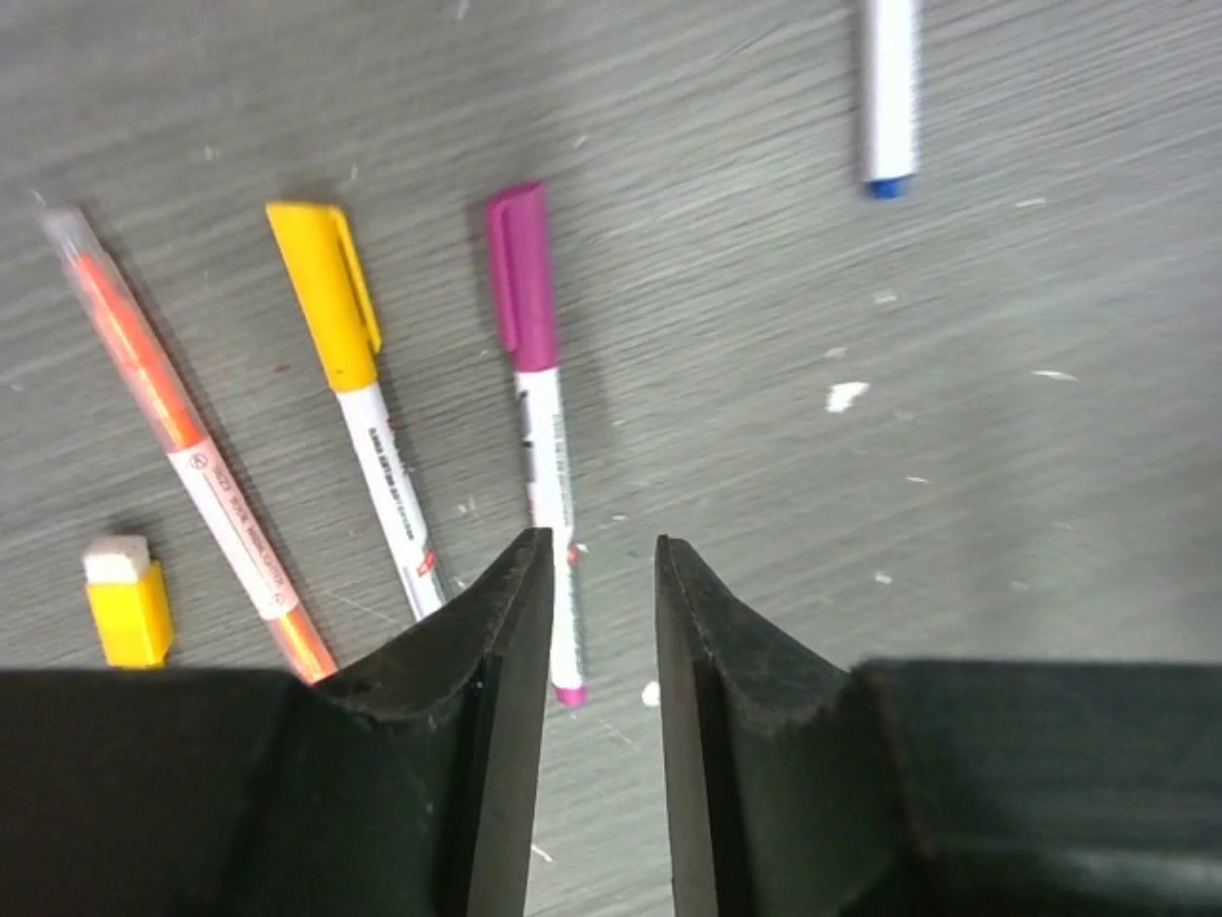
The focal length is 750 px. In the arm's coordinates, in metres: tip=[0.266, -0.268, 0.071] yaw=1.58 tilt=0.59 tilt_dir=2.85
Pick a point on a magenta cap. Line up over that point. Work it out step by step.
Magenta cap: at (520, 256)
Going straight down, the gripper lands at: (568, 476)
Gap right in the picture ≈ -0.012 m
Gap up in the picture ≈ 0.054 m
Picture right, in the arm's axes = (cos(yaw), sin(yaw)) = (cos(1.58), sin(1.58)) = (-0.009, 1.000)
Picture up, in the arm's axes = (-sin(yaw), cos(yaw)) = (-1.000, -0.009)
Move = gap right × picture right + gap up × picture up = -0.012 × (-0.009, 1.000) + 0.054 × (-1.000, -0.009) = (-0.054, -0.012) m
New position = tip + move = (0.266, -0.268) + (-0.054, -0.012) = (0.212, -0.280) m
Distance to move = √((-0.054)² + (-0.012)²) = 0.055 m
Lined up to begin with (within 0.02 m)? 0.055 ≥ 0.02, so no
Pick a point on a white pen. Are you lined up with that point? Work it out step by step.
White pen: at (884, 125)
Going straight down, the gripper lands at: (568, 476)
Gap right in the picture ≈ 0.073 m
Gap up in the picture ≈ 0.084 m
Picture right, in the arm's axes = (cos(yaw), sin(yaw)) = (cos(1.58), sin(1.58)) = (-0.009, 1.000)
Picture up, in the arm's axes = (-sin(yaw), cos(yaw)) = (-1.000, -0.009)
Move = gap right × picture right + gap up × picture up = 0.073 × (-0.009, 1.000) + 0.084 × (-1.000, -0.009) = (-0.085, 0.072) m
New position = tip + move = (0.266, -0.268) + (-0.085, 0.072) = (0.181, -0.196) m
Distance to move = √((-0.085)² + 0.072²) = 0.111 m
Lined up (within 0.02 m)? 0.111 ≥ 0.02, so no
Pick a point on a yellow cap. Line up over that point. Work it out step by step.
Yellow cap: at (312, 234)
Going straight down, the gripper lands at: (568, 476)
Gap right in the picture ≈ -0.055 m
Gap up in the picture ≈ 0.060 m
Picture right, in the arm's axes = (cos(yaw), sin(yaw)) = (cos(1.58), sin(1.58)) = (-0.009, 1.000)
Picture up, in the arm's axes = (-sin(yaw), cos(yaw)) = (-1.000, -0.009)
Move = gap right × picture right + gap up × picture up = -0.055 × (-0.009, 1.000) + 0.060 × (-1.000, -0.009) = (-0.060, -0.056) m
New position = tip + move = (0.266, -0.268) + (-0.060, -0.056) = (0.206, -0.324) m
Distance to move = √((-0.060)² + (-0.056)²) = 0.082 m
Lined up to begin with (within 0.02 m)? 0.082 ≥ 0.02, so no
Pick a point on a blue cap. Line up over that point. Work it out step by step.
Blue cap: at (884, 190)
Going straight down, the gripper lands at: (568, 476)
Gap right in the picture ≈ 0.076 m
Gap up in the picture ≈ 0.070 m
Picture right, in the arm's axes = (cos(yaw), sin(yaw)) = (cos(1.58), sin(1.58)) = (-0.009, 1.000)
Picture up, in the arm's axes = (-sin(yaw), cos(yaw)) = (-1.000, -0.009)
Move = gap right × picture right + gap up × picture up = 0.076 × (-0.009, 1.000) + 0.070 × (-1.000, -0.009) = (-0.071, 0.075) m
New position = tip + move = (0.266, -0.268) + (-0.071, 0.075) = (0.195, -0.193) m
Distance to move = √((-0.071)² + 0.075²) = 0.103 m
Lined up to begin with (within 0.02 m)? 0.103 ≥ 0.02, so no
